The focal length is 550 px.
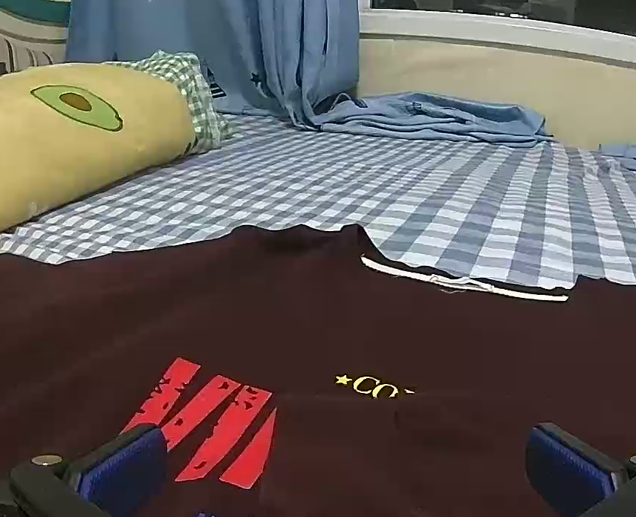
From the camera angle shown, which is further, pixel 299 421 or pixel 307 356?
pixel 307 356

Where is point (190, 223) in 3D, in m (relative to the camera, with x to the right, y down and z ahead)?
(-0.140, -0.040, 0.601)

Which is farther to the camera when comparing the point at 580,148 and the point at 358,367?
the point at 580,148

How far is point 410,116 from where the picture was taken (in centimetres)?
123.7

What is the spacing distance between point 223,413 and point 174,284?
0.16 m

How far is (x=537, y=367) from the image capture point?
321 mm

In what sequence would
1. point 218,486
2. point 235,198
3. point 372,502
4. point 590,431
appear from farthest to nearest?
point 235,198 → point 590,431 → point 218,486 → point 372,502

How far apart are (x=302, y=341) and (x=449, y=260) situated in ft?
0.68

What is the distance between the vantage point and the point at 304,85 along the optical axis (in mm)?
1224

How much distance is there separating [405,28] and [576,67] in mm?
438

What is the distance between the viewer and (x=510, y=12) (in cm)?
130.1

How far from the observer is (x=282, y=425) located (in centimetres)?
25.5

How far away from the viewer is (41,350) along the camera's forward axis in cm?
30.9

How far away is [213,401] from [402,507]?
12.5 centimetres

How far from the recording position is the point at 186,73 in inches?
37.75

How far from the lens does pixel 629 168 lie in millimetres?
1022

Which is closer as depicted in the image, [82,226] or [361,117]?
[82,226]

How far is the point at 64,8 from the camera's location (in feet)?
4.89

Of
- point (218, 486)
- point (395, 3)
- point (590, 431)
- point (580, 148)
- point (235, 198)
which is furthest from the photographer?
point (395, 3)

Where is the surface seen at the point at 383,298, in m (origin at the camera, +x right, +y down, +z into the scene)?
(0.048, 0.030, 0.407)

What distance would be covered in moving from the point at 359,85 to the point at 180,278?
1100mm

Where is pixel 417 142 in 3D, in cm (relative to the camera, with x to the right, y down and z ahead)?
(20.6, -24.3, 113.7)

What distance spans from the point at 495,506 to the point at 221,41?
144.0cm
